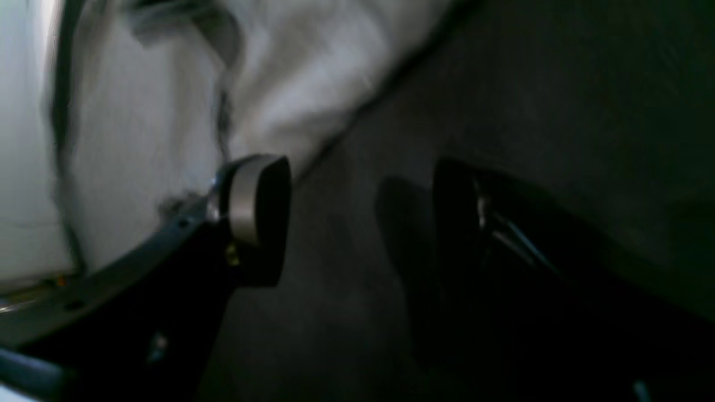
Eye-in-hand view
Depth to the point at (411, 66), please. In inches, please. Close to 5.7in.
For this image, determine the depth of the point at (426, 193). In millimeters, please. Looks like 147mm.
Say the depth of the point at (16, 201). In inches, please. About 21.6in.
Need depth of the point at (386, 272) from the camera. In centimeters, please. I'd estimate 16.5cm.
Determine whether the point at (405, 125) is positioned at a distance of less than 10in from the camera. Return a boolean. True
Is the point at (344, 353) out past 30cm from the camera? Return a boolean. False
